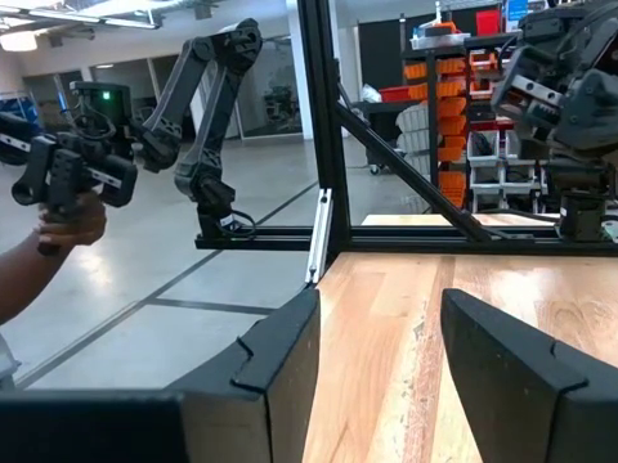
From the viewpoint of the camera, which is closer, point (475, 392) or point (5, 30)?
point (475, 392)

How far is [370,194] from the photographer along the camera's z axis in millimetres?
3467

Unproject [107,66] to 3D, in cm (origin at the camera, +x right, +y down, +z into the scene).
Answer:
(-245.7, -202.8, 527.8)

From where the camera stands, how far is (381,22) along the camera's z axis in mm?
4413

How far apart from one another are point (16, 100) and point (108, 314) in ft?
13.425

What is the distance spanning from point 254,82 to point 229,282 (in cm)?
355.0

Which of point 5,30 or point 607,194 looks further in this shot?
point 5,30

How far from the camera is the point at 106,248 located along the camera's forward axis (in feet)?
11.675

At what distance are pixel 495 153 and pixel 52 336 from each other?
99.59 inches

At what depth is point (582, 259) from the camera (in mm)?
543

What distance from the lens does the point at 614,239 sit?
53.5cm

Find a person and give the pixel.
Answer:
[3,278]

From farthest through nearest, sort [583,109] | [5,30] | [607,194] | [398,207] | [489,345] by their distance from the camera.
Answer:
[5,30] > [398,207] > [607,194] > [583,109] > [489,345]

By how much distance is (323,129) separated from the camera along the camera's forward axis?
2.014 ft

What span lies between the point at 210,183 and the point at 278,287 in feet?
5.796

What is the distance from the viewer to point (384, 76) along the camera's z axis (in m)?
4.553

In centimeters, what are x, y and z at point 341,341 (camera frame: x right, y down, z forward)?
(3.6, 12.0, 45.2)

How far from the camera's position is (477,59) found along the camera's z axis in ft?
6.859
